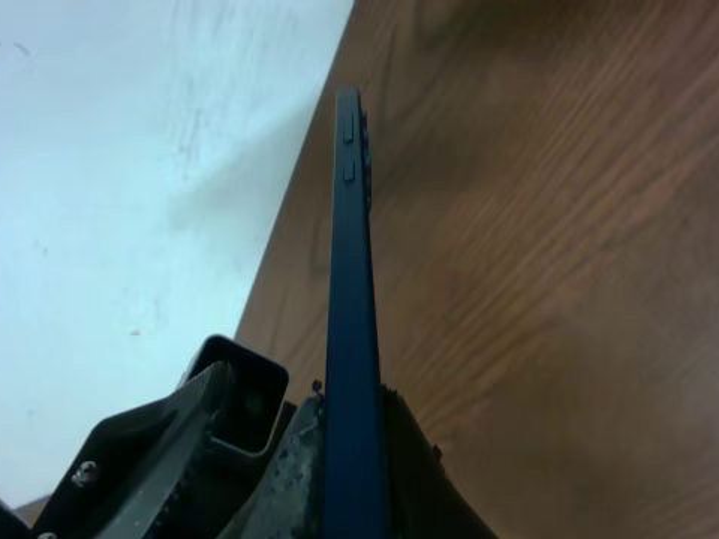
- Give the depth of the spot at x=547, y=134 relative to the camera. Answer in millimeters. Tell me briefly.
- Approximately 380 millimetres.
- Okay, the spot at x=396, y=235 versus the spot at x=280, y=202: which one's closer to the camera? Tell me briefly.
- The spot at x=396, y=235, I think.
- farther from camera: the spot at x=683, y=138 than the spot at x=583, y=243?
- No.
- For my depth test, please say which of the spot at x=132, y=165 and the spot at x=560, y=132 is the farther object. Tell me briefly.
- My answer is the spot at x=132, y=165.
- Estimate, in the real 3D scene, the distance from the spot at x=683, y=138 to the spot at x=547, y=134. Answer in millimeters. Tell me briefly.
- 91 millimetres or so.
